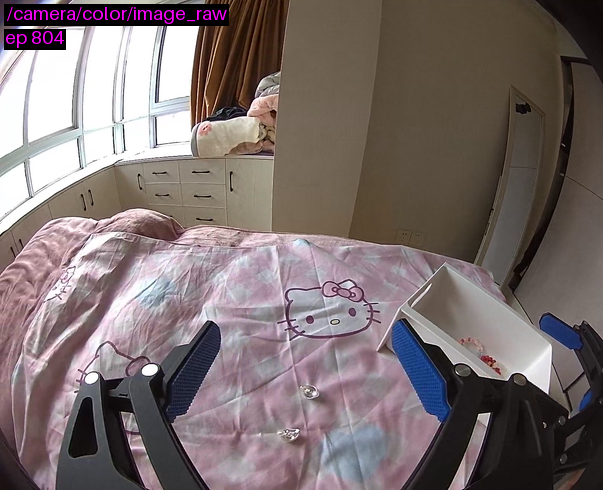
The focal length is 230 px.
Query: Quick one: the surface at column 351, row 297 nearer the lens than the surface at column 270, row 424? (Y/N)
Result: N.
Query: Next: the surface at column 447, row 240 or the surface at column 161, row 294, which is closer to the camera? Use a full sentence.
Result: Of the surface at column 447, row 240 and the surface at column 161, row 294, the camera is closer to the surface at column 161, row 294.
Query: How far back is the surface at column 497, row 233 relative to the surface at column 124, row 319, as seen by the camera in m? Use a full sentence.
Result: The difference in camera distance, the surface at column 497, row 233 minus the surface at column 124, row 319, is 0.920 m.
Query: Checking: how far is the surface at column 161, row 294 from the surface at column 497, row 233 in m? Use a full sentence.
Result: The vector from the surface at column 161, row 294 to the surface at column 497, row 233 has a length of 1.869 m.
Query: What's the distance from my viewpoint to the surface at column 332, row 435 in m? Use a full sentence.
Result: The z-distance from the camera to the surface at column 332, row 435 is 0.229 m.
